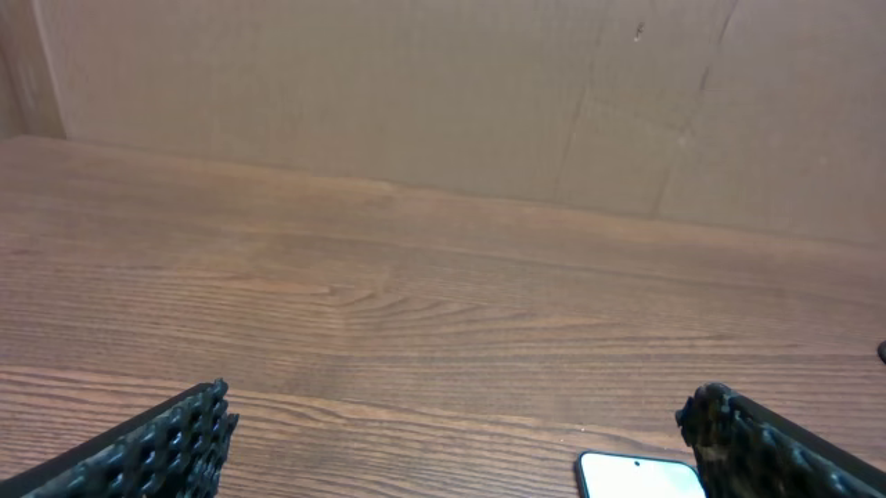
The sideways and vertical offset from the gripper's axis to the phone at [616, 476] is 10.5 centimetres right and 17.1 centimetres down.
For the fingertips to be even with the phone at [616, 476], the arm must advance 11.2 centimetres.
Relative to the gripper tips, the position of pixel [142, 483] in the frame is lower.
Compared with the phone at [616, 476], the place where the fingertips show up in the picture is higher.
